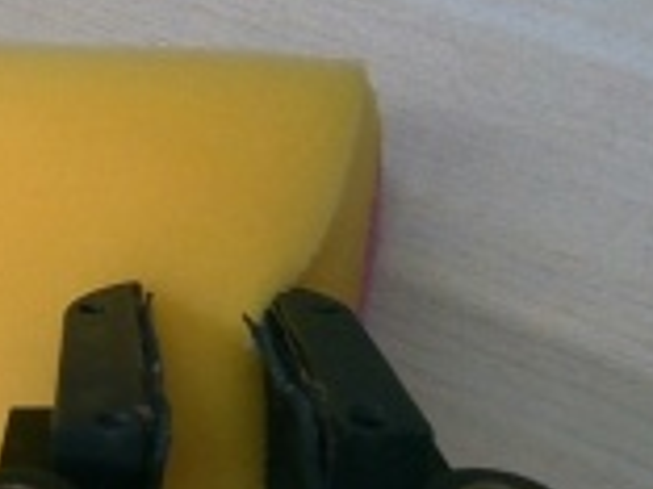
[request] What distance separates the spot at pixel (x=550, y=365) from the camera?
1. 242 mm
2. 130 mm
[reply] 2
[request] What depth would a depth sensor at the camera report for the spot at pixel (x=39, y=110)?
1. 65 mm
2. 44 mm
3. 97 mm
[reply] 3
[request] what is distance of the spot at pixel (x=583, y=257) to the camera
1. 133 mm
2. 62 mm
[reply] 1
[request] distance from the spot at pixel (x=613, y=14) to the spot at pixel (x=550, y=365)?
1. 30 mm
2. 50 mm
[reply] 2
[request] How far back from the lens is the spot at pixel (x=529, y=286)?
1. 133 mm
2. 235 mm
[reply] 1
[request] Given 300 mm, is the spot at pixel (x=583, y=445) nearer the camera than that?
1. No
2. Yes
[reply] 2
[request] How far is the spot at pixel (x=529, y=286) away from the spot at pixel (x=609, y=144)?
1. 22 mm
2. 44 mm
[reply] 1
